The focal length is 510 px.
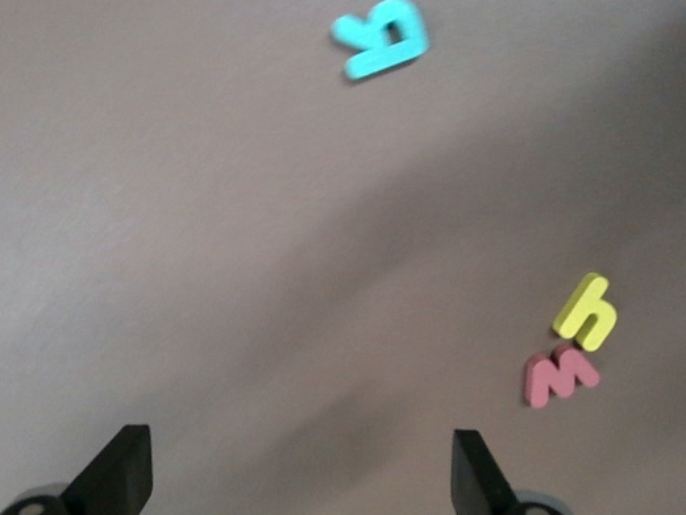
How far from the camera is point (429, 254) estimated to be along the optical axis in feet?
0.795

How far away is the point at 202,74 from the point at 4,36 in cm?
8.3

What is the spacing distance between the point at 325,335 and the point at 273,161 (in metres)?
0.086

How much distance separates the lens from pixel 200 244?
235 millimetres

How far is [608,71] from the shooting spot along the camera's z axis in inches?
9.01

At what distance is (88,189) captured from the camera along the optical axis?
22.7 cm

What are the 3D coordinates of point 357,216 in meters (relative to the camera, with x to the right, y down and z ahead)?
(0.007, -0.019, 0.236)

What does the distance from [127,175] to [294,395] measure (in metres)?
0.131

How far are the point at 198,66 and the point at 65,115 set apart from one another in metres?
0.062

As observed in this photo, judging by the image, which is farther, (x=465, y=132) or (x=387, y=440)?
(x=387, y=440)

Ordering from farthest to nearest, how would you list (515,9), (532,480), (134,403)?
(532,480) → (134,403) → (515,9)

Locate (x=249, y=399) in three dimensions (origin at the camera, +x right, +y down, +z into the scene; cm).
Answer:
(-4.7, 7.1, 25.3)

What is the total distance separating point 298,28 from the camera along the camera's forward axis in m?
0.217

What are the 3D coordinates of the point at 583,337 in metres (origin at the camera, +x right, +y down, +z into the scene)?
(0.118, 0.039, 0.250)

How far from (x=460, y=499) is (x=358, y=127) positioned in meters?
0.155

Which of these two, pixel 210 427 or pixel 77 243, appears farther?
pixel 210 427

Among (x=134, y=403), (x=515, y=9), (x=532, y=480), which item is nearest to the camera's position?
(x=515, y=9)

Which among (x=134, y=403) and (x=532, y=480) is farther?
(x=532, y=480)

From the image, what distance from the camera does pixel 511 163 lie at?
0.772 feet

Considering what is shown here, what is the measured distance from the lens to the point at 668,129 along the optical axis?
0.775 ft

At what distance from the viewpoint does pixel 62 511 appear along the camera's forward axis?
0.102 metres

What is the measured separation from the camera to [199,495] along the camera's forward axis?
0.264 meters

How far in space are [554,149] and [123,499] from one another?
0.218 meters
